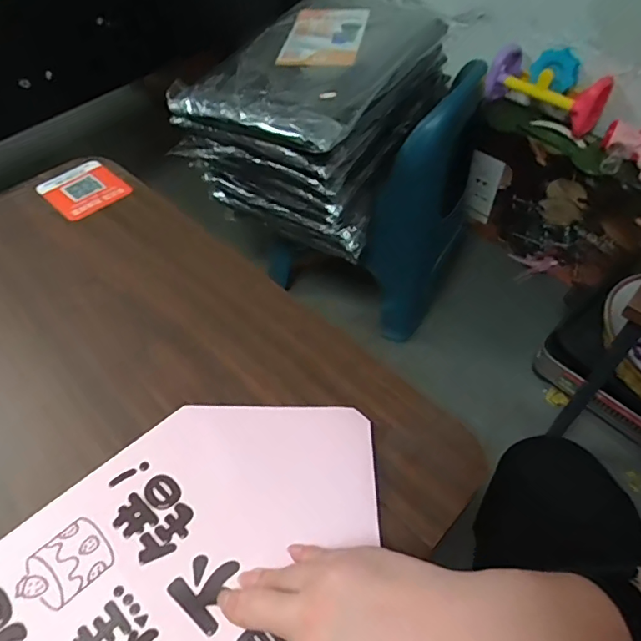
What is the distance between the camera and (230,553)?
33.9 centimetres

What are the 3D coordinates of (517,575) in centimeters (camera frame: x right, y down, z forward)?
(10.0, 12.9, 25.6)

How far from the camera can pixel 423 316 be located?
1136 mm

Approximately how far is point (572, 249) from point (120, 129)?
122.5cm

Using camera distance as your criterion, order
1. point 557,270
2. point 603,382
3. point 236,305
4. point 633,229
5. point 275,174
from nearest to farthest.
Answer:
1. point 236,305
2. point 275,174
3. point 603,382
4. point 633,229
5. point 557,270

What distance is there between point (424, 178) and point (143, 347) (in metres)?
0.666

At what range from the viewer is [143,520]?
1.135 feet

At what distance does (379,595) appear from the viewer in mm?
244

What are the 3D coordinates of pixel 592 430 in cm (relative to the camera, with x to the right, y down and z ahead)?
(57.7, 23.3, 107.2)

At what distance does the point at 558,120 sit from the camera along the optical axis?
3.763ft

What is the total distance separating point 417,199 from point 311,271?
412 mm

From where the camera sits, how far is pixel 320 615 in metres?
0.246

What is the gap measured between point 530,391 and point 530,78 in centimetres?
70.0

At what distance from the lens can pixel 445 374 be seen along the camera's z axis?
3.843 feet

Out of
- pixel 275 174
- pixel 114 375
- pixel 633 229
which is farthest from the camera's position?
pixel 633 229

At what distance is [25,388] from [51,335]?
0.055 meters

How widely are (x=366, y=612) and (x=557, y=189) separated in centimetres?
115.0

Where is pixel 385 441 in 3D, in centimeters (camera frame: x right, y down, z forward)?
(5.1, 9.6, 39.8)

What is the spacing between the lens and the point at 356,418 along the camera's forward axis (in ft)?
1.300

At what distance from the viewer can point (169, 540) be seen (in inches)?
13.40

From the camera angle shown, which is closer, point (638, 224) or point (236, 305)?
point (236, 305)

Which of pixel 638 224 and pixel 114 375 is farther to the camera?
pixel 638 224
